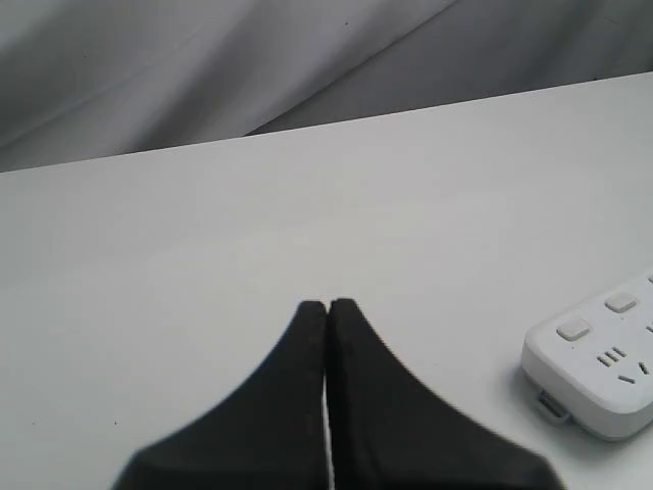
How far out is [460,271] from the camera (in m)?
0.40

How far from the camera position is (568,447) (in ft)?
0.89

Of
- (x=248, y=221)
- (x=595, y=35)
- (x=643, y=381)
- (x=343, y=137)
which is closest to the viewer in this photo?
(x=643, y=381)

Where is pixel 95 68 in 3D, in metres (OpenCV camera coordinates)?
(-0.351, -0.235, 0.776)

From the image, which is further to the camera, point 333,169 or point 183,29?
point 183,29

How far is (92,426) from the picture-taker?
0.33 metres

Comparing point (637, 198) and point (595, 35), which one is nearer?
point (637, 198)

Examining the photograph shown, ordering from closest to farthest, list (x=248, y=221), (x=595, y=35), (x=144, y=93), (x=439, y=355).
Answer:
(x=439, y=355) → (x=248, y=221) → (x=144, y=93) → (x=595, y=35)

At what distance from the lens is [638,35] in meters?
0.99

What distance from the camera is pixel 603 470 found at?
0.26 meters

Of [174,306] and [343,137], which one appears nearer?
[174,306]

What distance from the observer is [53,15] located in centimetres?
72.3

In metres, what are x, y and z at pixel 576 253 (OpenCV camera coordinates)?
(0.201, 0.025, 0.404)

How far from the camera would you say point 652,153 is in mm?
521

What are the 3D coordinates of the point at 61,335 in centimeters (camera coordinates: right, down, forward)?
(-20.8, 8.9, 40.1)

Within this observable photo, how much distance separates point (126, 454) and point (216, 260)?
18.7cm

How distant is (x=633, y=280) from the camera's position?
0.33m

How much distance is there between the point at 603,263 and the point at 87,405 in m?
0.39

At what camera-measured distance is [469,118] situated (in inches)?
25.47

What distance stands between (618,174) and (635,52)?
67.7 cm

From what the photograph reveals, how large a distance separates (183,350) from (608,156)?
458 millimetres

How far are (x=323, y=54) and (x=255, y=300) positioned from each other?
0.59 meters

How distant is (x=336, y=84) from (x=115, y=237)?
0.53 metres
